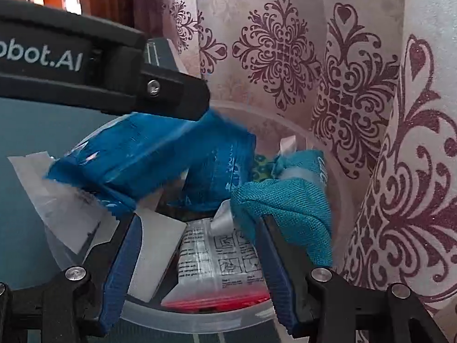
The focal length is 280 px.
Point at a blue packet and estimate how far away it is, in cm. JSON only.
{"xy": [130, 158], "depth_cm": 14.5}
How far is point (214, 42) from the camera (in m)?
0.307
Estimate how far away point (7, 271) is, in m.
0.164
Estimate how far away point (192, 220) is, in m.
0.178
